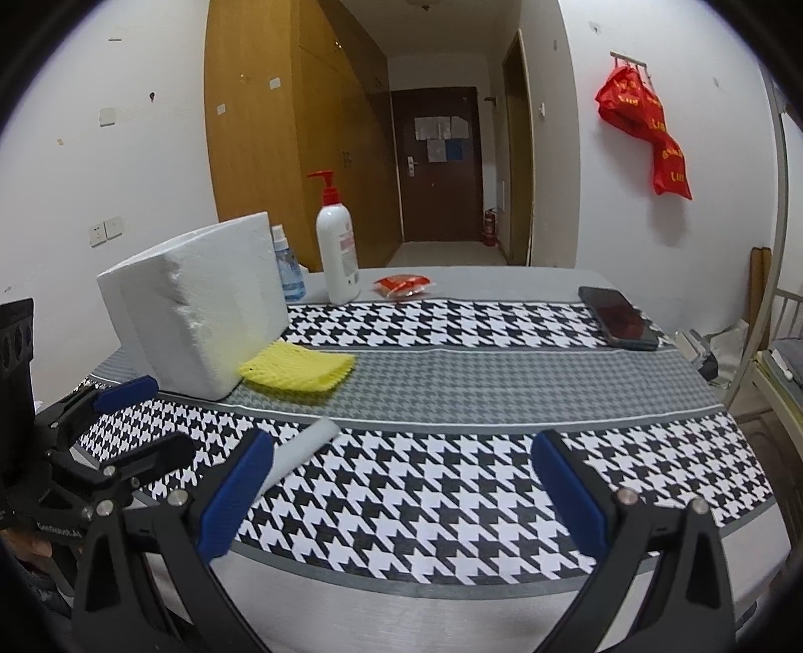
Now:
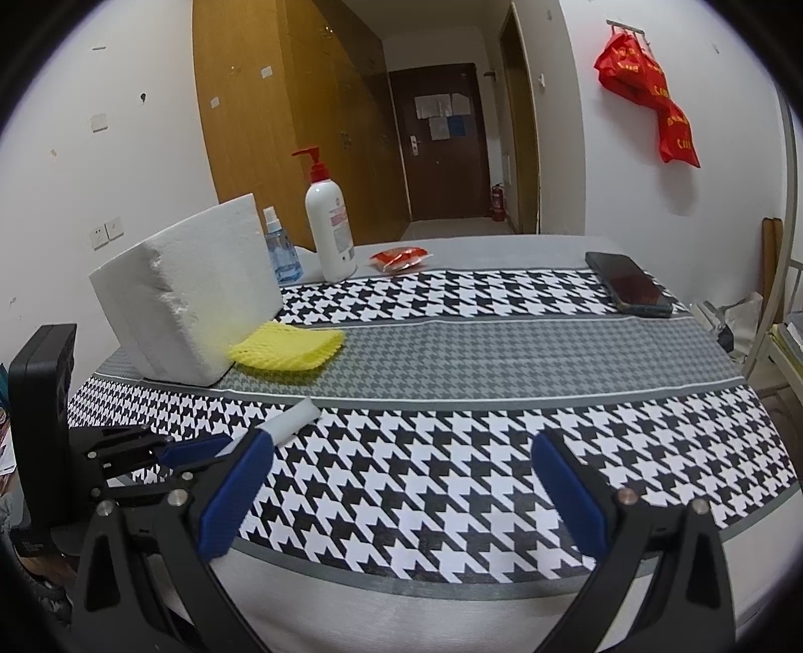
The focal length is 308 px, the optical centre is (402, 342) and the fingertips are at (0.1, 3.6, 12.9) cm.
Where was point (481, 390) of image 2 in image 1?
[485, 416]
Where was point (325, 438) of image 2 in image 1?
[341, 457]
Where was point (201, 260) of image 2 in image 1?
[218, 276]
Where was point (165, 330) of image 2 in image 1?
[179, 343]
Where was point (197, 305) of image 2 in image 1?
[213, 321]
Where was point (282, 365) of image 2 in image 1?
[296, 385]
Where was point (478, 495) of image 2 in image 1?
[486, 508]
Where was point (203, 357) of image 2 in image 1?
[216, 373]
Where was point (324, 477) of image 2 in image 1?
[343, 493]
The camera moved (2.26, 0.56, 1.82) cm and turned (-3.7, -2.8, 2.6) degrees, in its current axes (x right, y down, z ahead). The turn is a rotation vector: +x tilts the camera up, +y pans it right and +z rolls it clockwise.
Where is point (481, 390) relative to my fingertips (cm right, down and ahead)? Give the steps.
In image 1: (485, 416)
Lens distortion: too large to triangulate
Depth ≈ 21.2 cm
Right of the camera ≈ 5.6 cm
Down from the camera ≈ 3.4 cm
From the fingertips = (right, down, depth) - fingertips = (5.6, 3.4, 21.2) - (0.1, 3.6, 12.9) = (5.5, -0.2, 8.3) cm
Between the fingers? no
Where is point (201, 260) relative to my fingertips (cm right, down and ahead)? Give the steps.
In image 1: (218, 276)
Lens distortion: too large to triangulate
Depth ≈ 23.9 cm
Right of the camera ≈ -19.0 cm
Down from the camera ≈ -7.7 cm
From the fingertips = (right, down, depth) - fingertips = (-19.0, -7.7, 23.9) - (0.1, 3.6, 12.9) = (-19.1, -11.3, 11.0) cm
Between the fingers? no
